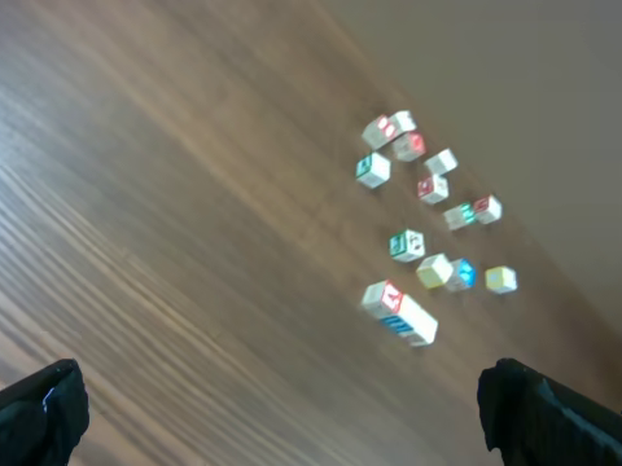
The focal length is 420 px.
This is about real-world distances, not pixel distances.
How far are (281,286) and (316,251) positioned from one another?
0.217 feet

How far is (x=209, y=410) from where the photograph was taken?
343 mm

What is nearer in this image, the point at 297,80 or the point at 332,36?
the point at 297,80

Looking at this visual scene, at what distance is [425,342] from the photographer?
1.626ft

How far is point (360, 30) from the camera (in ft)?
2.136

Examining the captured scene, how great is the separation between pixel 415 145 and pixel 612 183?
326mm

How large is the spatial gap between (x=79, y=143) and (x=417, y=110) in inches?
21.00

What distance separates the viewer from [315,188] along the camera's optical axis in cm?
50.3

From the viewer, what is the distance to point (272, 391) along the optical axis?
382 mm

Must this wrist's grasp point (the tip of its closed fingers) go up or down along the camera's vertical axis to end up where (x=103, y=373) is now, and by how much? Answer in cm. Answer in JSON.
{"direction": "down", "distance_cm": 7.1}

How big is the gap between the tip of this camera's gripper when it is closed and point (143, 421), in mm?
270

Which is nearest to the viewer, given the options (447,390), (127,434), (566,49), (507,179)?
(127,434)

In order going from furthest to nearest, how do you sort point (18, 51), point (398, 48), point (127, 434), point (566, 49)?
point (398, 48)
point (566, 49)
point (18, 51)
point (127, 434)

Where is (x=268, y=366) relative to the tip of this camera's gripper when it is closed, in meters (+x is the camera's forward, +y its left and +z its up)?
(0.293, 0.034, -0.090)

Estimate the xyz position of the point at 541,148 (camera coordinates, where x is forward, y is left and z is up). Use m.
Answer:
(0.676, -0.361, 0.134)

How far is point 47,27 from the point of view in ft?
1.207

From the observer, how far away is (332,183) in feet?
1.720

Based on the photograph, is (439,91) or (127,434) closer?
(127,434)

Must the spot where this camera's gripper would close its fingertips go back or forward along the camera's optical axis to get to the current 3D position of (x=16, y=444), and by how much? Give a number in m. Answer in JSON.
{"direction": "back", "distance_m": 0.024}

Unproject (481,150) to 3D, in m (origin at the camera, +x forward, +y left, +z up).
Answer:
(0.717, -0.285, 0.138)

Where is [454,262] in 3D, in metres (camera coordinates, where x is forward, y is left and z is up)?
(0.591, -0.197, -0.040)

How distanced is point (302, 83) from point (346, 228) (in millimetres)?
205

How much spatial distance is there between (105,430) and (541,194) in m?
0.725

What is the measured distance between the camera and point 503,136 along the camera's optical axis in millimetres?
685

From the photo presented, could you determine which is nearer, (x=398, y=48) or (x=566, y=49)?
(x=566, y=49)

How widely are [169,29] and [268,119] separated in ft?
0.478

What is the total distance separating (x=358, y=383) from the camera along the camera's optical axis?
1.453ft
